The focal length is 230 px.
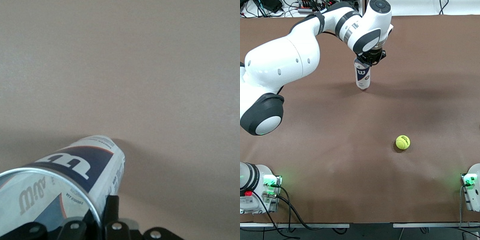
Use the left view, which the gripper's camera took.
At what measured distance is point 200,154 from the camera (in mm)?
333

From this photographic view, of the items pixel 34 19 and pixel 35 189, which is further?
pixel 34 19

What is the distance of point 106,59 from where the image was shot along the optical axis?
0.34 m

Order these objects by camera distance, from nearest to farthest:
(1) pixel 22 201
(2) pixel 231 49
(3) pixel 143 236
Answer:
(3) pixel 143 236, (1) pixel 22 201, (2) pixel 231 49

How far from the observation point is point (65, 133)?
1.136ft

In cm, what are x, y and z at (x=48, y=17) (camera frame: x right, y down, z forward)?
(-10.5, -15.0, 34.7)

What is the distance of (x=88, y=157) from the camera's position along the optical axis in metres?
0.17

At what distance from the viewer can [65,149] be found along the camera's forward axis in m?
0.19

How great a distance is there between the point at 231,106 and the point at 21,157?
317 millimetres

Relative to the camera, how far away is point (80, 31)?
344 mm

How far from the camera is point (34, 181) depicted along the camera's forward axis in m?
0.18

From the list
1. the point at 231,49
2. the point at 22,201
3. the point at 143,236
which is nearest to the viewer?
the point at 143,236

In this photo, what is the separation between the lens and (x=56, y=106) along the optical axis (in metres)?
0.35

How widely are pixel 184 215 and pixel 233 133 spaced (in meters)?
0.14

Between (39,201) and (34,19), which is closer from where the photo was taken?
(39,201)

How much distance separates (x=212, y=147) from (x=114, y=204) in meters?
0.23

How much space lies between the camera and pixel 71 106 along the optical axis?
0.35 m

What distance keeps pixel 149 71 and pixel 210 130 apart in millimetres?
122

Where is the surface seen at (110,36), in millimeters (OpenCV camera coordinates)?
(-13, -120, 341)

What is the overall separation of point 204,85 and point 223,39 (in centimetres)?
6.9

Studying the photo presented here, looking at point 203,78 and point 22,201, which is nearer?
point 22,201

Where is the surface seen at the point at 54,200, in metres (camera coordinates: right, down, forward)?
(-0.053, 0.066, 0.187)

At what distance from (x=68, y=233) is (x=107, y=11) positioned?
1.029 ft
